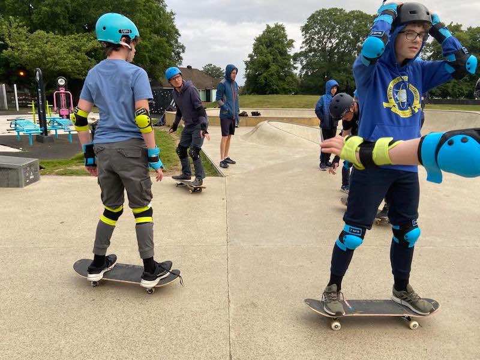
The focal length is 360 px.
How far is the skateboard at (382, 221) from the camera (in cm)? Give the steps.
Endpoints: (374, 222), (388, 221)
Real size ≈ 18.4 cm
Size in the image = √((388 - 374)² + (222 - 221)²) = 14 px
Distance from the camera = focal length · real size / size in the image = 360 · 18.4 / 14 = 473.1 cm
